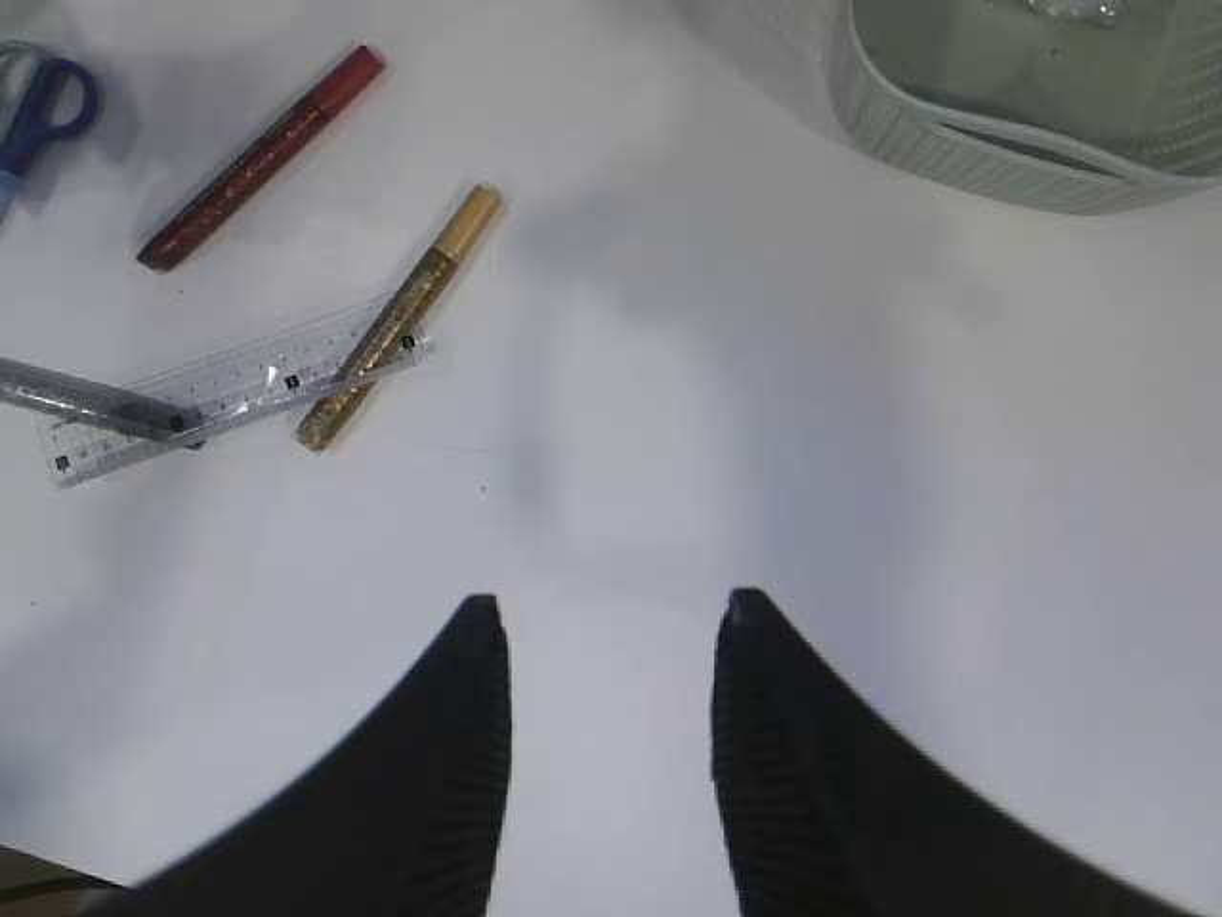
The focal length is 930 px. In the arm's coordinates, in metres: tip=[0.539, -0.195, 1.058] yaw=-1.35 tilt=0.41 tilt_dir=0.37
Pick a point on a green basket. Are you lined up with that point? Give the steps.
Green basket: pixel (993, 136)
Spot straight below the gripper: (636, 472)
Gap right in the image ≈ 0.118 m
Gap up in the image ≈ 0.115 m
Image right, in the arm's axes = (cos(yaw), sin(yaw)) = (cos(-1.35), sin(-1.35)) = (0.219, -0.976)
Image up, in the arm's axes = (-sin(yaw), cos(yaw)) = (0.976, 0.219)
Move = gap right × image right + gap up × image up = 0.118 × (0.219, -0.976) + 0.115 × (0.976, 0.219) = (0.138, -0.090) m
New position = tip + move = (0.539, -0.195) + (0.138, -0.090) = (0.677, -0.285) m
Distance to move = √(0.138² + (-0.090)²) = 0.165 m
Lined up (within 0.02 m)? 0.165 ≥ 0.02, so no
